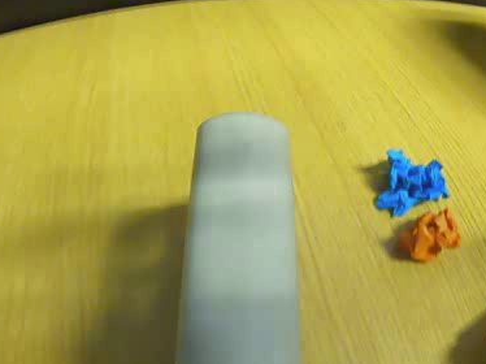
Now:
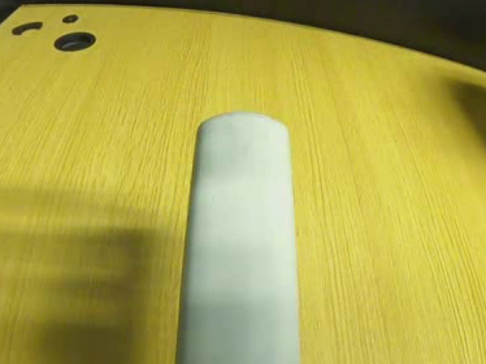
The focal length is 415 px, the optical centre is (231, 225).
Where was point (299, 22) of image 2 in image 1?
[213, 2]
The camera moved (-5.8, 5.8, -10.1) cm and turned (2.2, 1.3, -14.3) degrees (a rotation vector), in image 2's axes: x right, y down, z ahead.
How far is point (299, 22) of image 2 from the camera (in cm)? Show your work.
Same point in image 1: (213, 2)
Lens distortion: too large to triangulate
Estimated depth: about 53.7 cm
